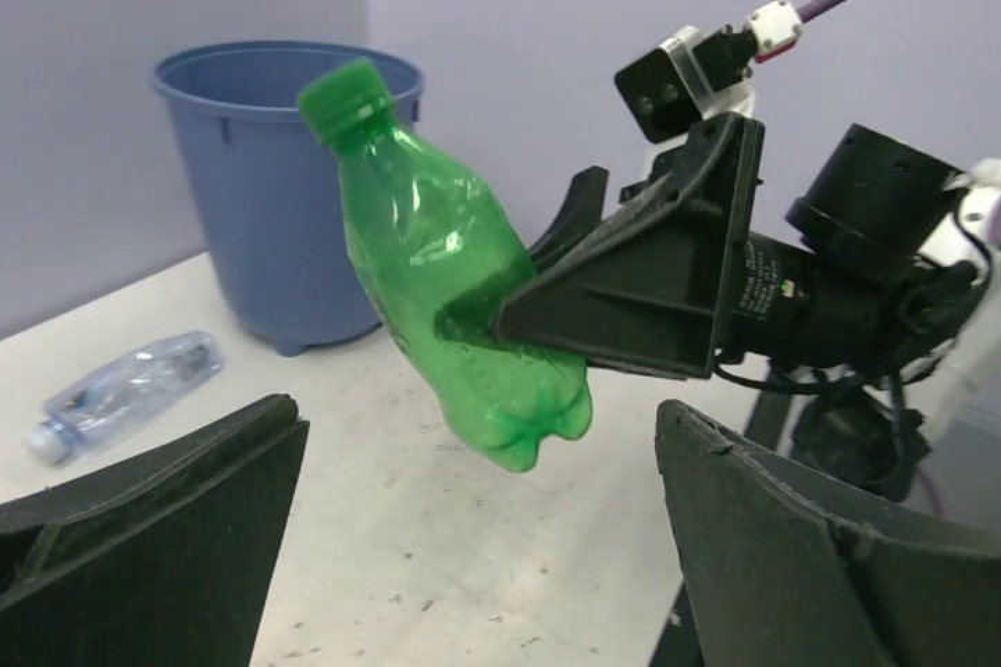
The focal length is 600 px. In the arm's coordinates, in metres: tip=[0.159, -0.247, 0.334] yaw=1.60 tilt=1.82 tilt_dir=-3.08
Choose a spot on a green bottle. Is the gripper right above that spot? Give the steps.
Green bottle: at (435, 249)
Going straight down, the gripper lands: below the picture
Error right in the picture ≈ -0.017 m
Error up in the picture ≈ 0.066 m
Picture right, in the arm's axes = (cos(yaw), sin(yaw)) = (cos(1.60), sin(1.60)) = (-0.029, 1.000)
Picture up, in the arm's axes = (-sin(yaw), cos(yaw)) = (-1.000, -0.029)
Move = error right × picture right + error up × picture up = -0.017 × (-0.029, 1.000) + 0.066 × (-1.000, -0.029) = (-0.066, -0.019) m
New position = tip + move = (0.159, -0.247) + (-0.066, -0.019) = (0.093, -0.266) m
Distance to move = √((-0.066)² + (-0.019)²) = 0.069 m
Lined up (within 0.02 m)? 0.069 ≥ 0.02, so no
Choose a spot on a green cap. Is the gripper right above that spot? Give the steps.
Green cap: at (349, 93)
Going straight down, the gripper lands: below the picture
Error right in the picture ≈ -0.048 m
Error up in the picture ≈ 0.084 m
Picture right, in the arm's axes = (cos(yaw), sin(yaw)) = (cos(1.60), sin(1.60)) = (-0.029, 1.000)
Picture up, in the arm's axes = (-sin(yaw), cos(yaw)) = (-1.000, -0.029)
Move = error right × picture right + error up × picture up = -0.048 × (-0.029, 1.000) + 0.084 × (-1.000, -0.029) = (-0.083, -0.050) m
New position = tip + move = (0.159, -0.247) + (-0.083, -0.050) = (0.076, -0.297) m
Distance to move = √((-0.083)² + (-0.050)²) = 0.097 m
Lined up (within 0.02 m)? 0.097 ≥ 0.02, so no
